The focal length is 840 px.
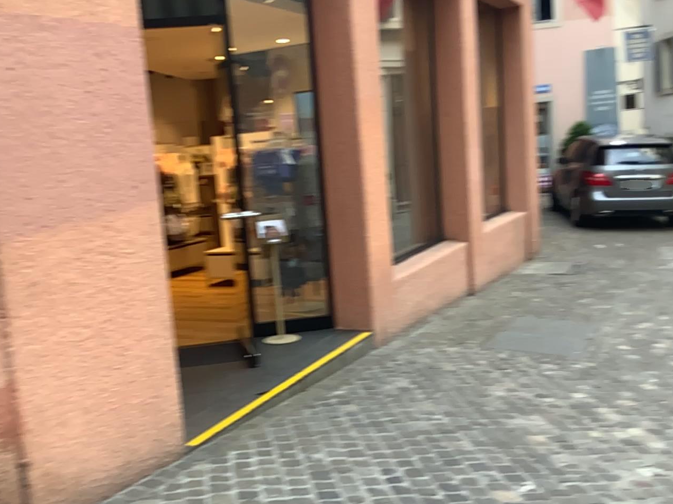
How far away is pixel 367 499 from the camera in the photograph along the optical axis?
3280mm

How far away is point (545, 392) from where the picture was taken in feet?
16.2

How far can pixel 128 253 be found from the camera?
11.4ft

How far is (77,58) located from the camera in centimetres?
318

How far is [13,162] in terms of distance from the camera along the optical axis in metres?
2.85

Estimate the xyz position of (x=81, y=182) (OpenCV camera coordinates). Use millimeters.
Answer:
(-988, -270, 3209)

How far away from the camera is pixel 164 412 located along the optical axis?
366 centimetres

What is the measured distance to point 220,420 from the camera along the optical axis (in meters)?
4.20

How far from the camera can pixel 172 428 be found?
3.71 m

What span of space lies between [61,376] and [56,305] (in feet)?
0.88

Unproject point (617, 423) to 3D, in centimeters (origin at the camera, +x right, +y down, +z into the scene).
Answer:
(144, 89, 438)

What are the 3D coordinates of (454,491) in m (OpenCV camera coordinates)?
(0.47, 0.96, 3.39)

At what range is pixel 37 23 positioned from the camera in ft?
9.84
